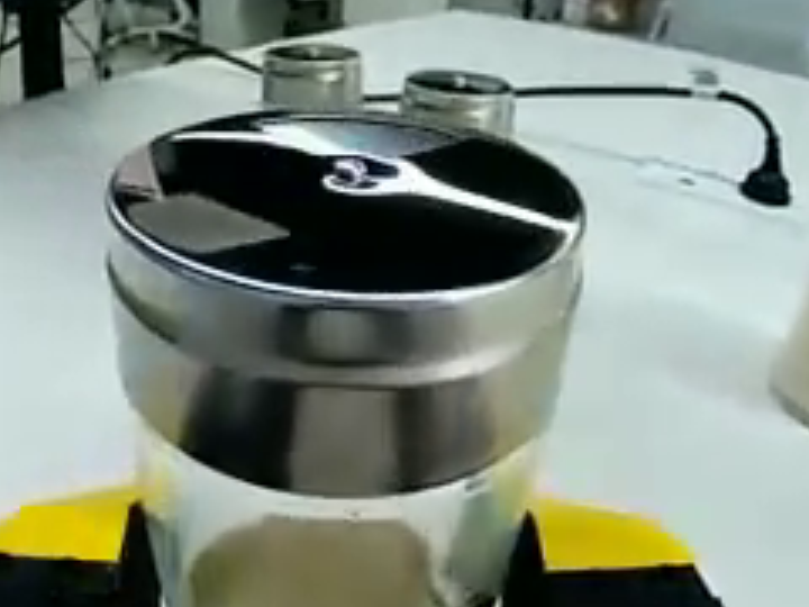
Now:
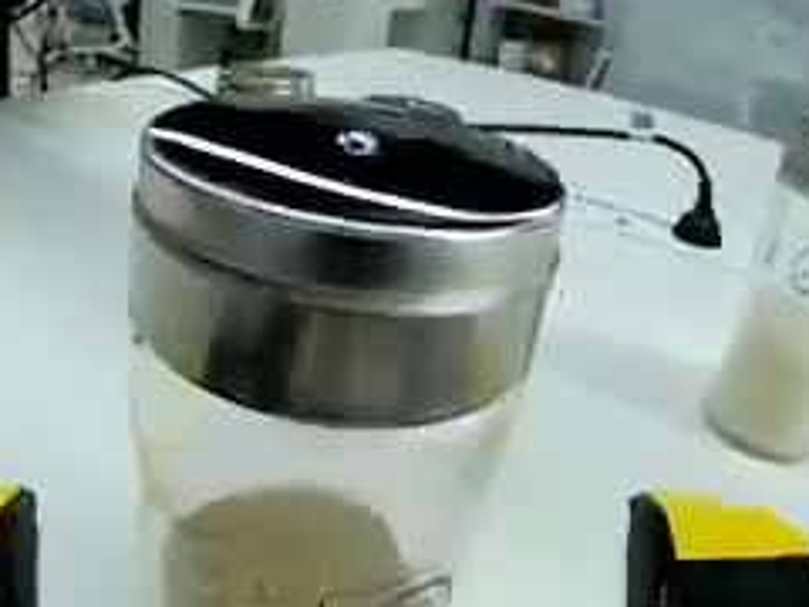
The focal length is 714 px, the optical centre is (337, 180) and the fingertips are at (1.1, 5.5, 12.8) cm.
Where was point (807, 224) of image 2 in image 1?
out of view
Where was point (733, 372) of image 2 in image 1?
[800, 347]
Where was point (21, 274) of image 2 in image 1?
[75, 277]
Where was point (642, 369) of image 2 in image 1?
[709, 341]
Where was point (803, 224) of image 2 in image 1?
out of view
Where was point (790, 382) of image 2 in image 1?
out of view
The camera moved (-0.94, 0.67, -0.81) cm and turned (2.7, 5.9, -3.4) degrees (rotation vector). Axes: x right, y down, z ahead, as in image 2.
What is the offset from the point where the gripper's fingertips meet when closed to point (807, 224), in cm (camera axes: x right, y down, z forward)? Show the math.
Match in image 1: out of view, so can't triangulate
Estimated depth ~ 20.5 cm
Right of the camera ~ 16.1 cm
Down from the camera ~ 1.5 cm
From the fingertips = (right, down, depth) - fingertips = (16.1, 1.5, 20.5) - (1.1, 5.5, 12.8) = (15.0, -4.0, 7.7) cm
Between the fingers? no
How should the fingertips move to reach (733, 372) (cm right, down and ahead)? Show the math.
Match in image 1: (800, 347)
Lens distortion: too large to triangulate
Estimated depth ~ 23.6 cm
Right of the camera ~ 15.2 cm
Down from the camera ~ 7.4 cm
From the fingertips = (right, down, depth) - fingertips = (15.2, 7.4, 23.6) - (1.1, 5.5, 12.8) = (14.1, 1.9, 10.8) cm
Between the fingers? no
